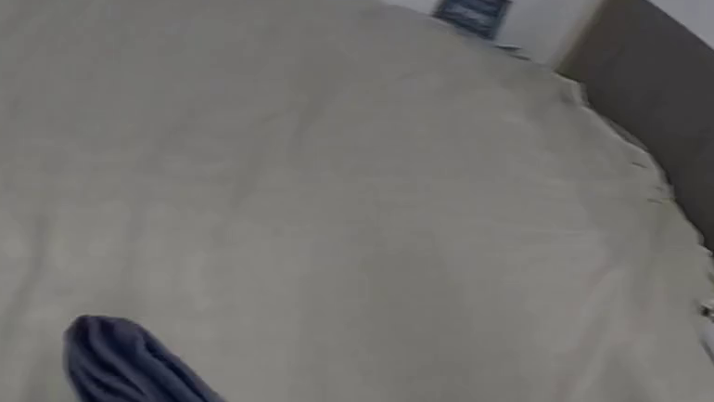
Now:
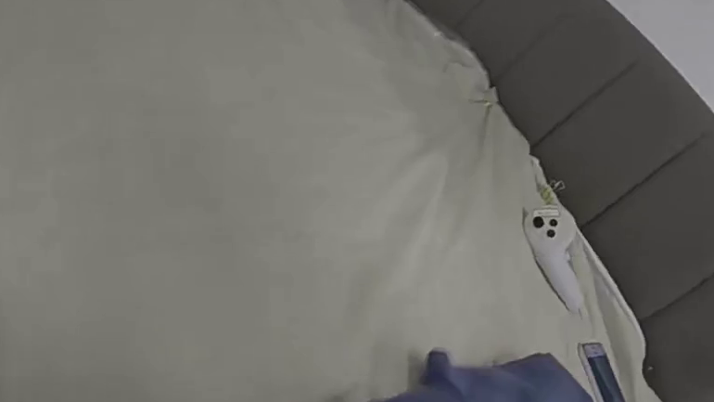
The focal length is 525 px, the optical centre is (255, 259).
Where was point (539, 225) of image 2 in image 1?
[707, 314]
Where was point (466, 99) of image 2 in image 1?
[643, 201]
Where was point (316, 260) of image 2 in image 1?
[532, 365]
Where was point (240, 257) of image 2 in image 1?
[484, 367]
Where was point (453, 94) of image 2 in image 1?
[634, 197]
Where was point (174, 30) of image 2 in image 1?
[419, 191]
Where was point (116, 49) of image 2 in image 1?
[385, 217]
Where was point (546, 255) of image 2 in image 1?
[713, 341]
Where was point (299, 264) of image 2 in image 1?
[521, 369]
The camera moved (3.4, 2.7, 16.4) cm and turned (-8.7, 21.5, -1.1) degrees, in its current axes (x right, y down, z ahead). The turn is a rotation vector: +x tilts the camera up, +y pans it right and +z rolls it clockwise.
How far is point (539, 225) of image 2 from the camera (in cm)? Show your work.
Same point in image 1: (707, 314)
Lens distortion: too large to triangulate
Depth by eye ≈ 58.6 cm
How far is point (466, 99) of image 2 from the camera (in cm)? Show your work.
Same point in image 1: (643, 201)
Lens distortion: too large to triangulate
Depth by eye ≈ 74.9 cm
